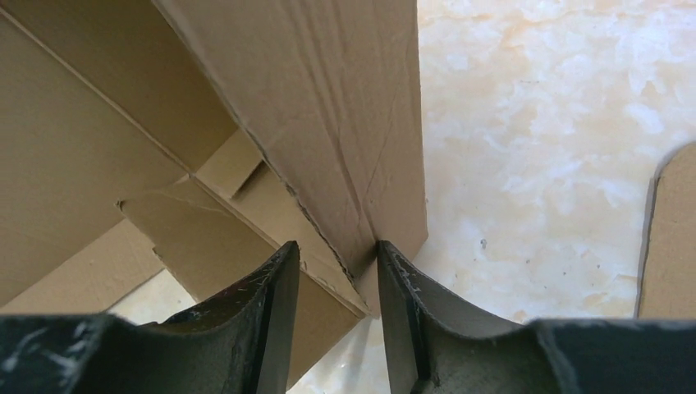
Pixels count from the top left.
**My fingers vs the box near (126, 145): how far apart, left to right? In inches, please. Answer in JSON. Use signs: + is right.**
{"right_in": -5.7}

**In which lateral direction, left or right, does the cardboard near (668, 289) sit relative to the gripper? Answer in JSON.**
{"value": "right"}

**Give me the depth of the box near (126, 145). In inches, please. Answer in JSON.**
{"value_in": 9.3}

